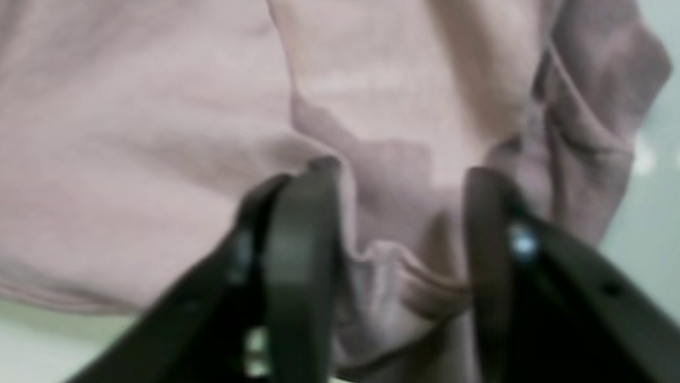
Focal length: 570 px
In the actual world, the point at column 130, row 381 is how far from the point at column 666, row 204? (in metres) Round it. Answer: 0.13 m
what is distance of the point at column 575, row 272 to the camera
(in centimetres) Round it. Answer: 8 cm
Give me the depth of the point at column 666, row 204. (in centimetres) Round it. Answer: 14 cm
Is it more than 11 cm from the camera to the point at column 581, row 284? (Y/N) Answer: N
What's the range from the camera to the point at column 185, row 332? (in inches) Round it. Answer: 3 in
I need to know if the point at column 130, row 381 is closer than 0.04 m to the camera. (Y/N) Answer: N
